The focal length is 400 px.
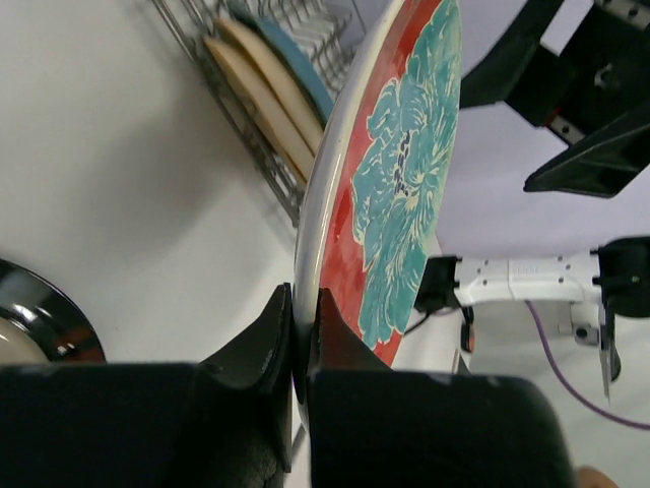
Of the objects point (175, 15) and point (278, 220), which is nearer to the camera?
point (175, 15)

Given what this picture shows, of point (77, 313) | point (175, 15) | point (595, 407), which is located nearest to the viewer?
point (77, 313)

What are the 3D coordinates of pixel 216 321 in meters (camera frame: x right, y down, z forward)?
(-0.114, 0.080, 0.423)

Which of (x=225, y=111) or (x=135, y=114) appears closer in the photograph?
(x=135, y=114)

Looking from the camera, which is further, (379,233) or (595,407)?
(595,407)

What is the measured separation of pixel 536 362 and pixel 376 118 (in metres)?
1.328

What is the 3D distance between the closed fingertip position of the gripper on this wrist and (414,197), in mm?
120

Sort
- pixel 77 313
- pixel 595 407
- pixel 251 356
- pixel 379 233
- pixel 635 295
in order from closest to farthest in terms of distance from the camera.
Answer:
pixel 251 356 → pixel 379 233 → pixel 77 313 → pixel 635 295 → pixel 595 407

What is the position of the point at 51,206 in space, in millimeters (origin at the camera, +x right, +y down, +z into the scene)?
(-209, -30, 302)

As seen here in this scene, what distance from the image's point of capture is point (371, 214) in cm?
19.1

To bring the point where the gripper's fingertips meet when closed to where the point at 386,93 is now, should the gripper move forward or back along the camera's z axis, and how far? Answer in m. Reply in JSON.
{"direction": "forward", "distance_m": 0.019}

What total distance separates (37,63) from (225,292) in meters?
0.260

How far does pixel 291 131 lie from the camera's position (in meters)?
0.329

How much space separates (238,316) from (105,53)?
286 millimetres

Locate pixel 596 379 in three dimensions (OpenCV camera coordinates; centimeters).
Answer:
(80.1, 39.0, 115.2)

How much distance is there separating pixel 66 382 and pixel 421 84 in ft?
0.664

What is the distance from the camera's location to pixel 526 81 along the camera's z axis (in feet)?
1.006

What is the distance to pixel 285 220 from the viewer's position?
0.532 metres

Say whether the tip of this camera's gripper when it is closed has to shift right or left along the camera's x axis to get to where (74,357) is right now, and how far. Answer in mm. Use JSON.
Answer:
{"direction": "left", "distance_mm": 177}

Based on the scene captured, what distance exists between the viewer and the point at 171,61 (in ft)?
1.320

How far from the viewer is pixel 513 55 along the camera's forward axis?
0.940 feet

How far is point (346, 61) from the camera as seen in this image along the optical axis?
2.282 feet

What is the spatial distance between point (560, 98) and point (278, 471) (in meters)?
0.322

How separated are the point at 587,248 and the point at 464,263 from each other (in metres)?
0.428

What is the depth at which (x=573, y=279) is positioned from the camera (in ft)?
1.761

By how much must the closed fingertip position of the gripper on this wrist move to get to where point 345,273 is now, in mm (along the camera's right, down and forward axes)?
(16, -5, 30)

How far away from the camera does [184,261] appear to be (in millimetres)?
396
